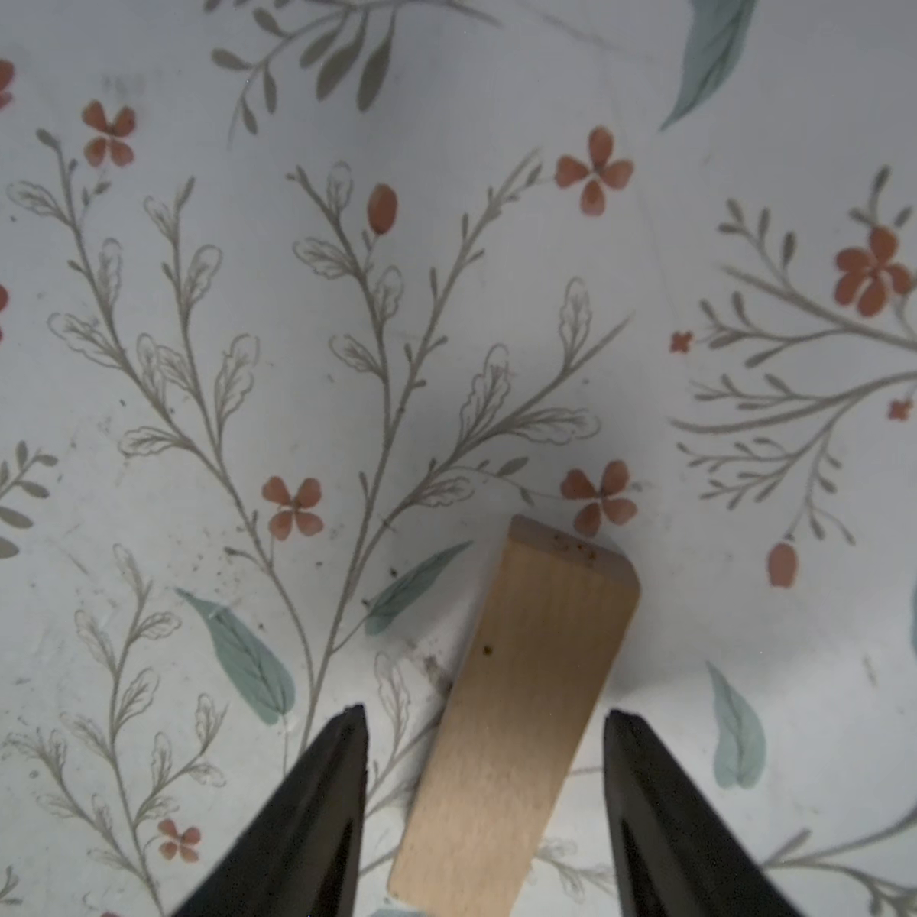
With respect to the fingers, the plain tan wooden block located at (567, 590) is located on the right.
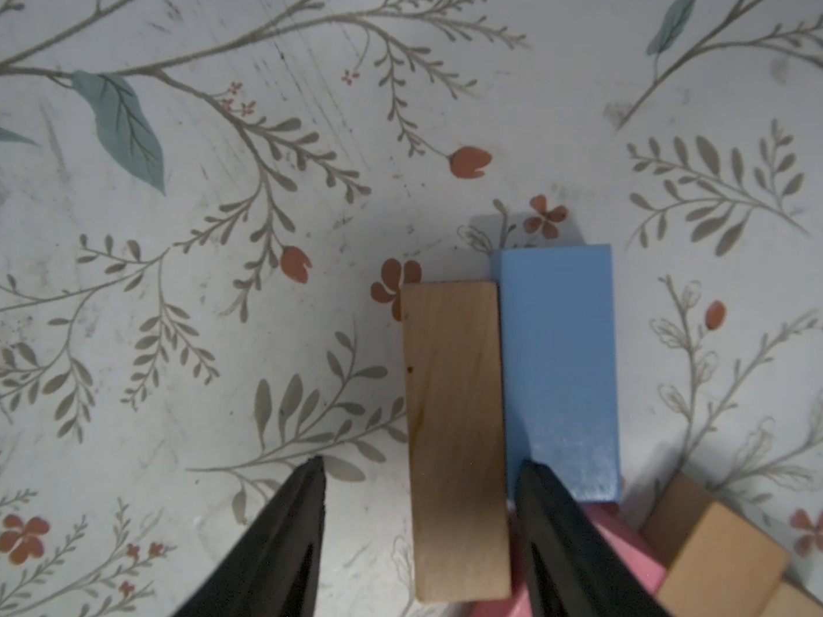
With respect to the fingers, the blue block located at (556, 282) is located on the right.
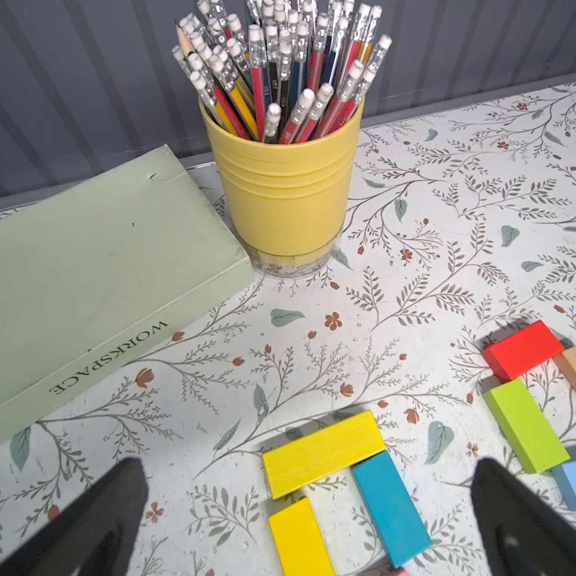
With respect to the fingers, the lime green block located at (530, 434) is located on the right.
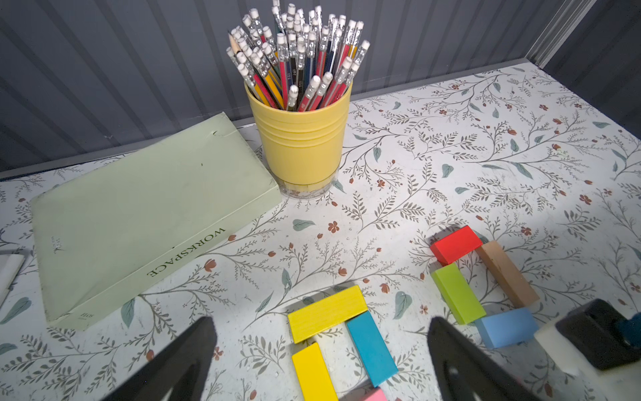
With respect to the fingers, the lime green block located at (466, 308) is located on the right.
